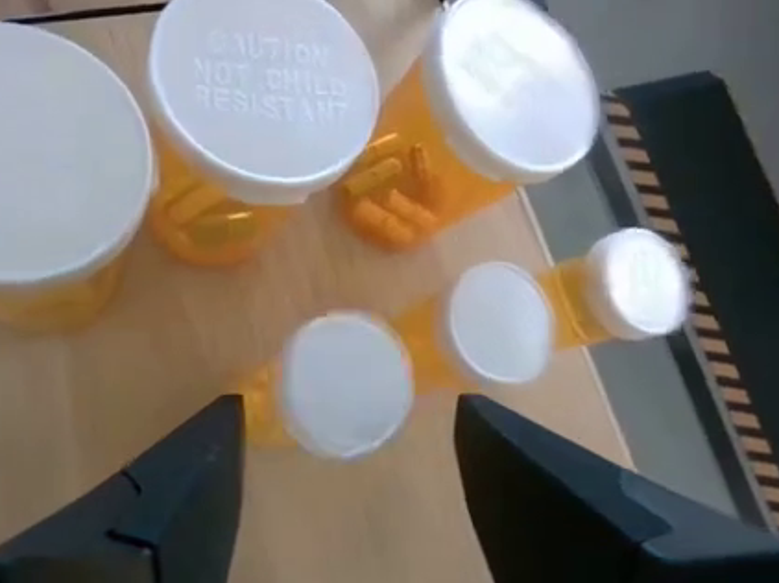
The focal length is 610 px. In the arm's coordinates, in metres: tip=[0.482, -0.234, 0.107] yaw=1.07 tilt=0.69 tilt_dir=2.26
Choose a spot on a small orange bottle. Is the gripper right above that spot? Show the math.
Small orange bottle: at (346, 380)
Where the gripper would land: (368, 436)
Offset right in the picture ≈ -0.005 m
Offset up in the picture ≈ 0.010 m
Picture right, in the arm's axes = (cos(yaw), sin(yaw)) = (cos(1.07), sin(1.07)) = (0.480, 0.877)
Picture up, in the arm's axes = (-sin(yaw), cos(yaw)) = (-0.877, 0.480)
Move = offset right * picture right + offset up * picture up = -0.005 * (0.480, 0.877) + 0.010 * (-0.877, 0.480) = (-0.011, 0.000) m
Goal = tip + move = (0.482, -0.234) + (-0.011, 0.000) = (0.471, -0.234) m
Length of the move = sqrt((-0.011)^2 + 0.000^2) = 0.011 m
Lined up (within 0.02 m)? 0.011 < 0.02, so yes
